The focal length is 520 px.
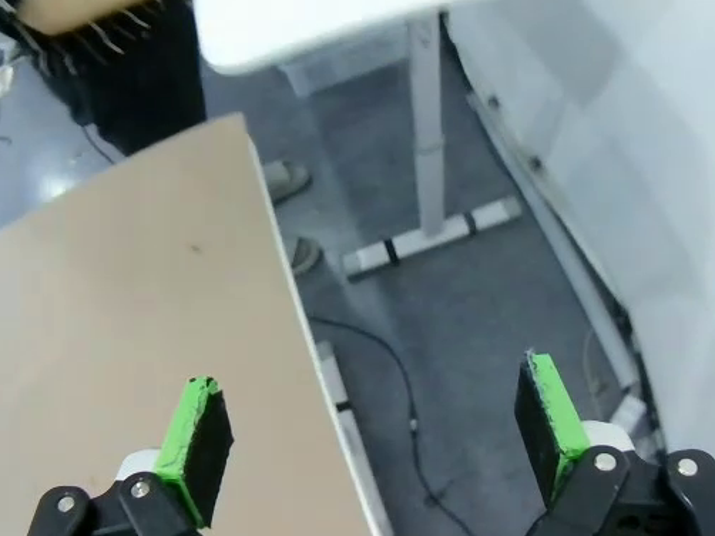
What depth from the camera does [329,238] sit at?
1.594m

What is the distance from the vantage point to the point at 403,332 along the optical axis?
1.456 meters

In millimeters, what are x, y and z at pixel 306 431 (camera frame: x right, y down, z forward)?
(-39, 124, 378)

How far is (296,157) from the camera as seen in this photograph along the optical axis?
1.740 metres

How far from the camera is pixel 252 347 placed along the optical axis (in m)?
0.417

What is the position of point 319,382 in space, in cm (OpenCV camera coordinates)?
(-3.0, 8.9, 39.4)

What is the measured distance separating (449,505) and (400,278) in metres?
0.665

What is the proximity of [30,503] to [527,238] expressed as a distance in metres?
1.441

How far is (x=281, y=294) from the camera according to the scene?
1.424ft

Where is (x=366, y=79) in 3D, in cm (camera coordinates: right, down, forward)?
(3.0, -70.5, 184.4)

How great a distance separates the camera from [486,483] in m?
1.243

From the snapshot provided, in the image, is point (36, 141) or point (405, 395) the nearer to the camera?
point (405, 395)

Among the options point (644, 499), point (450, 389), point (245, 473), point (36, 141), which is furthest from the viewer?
point (36, 141)

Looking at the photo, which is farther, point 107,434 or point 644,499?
point 107,434

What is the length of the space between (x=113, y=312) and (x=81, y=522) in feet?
1.374

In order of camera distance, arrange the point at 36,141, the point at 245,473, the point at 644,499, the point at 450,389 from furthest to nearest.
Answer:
the point at 36,141, the point at 450,389, the point at 245,473, the point at 644,499

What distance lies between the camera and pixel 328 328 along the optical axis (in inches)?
59.09

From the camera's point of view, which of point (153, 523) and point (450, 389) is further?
point (450, 389)

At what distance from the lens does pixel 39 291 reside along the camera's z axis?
0.486 meters

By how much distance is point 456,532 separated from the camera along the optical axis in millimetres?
1205

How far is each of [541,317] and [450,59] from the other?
107.7 centimetres

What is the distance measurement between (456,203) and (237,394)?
1299 mm

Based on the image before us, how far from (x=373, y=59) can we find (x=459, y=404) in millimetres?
1223
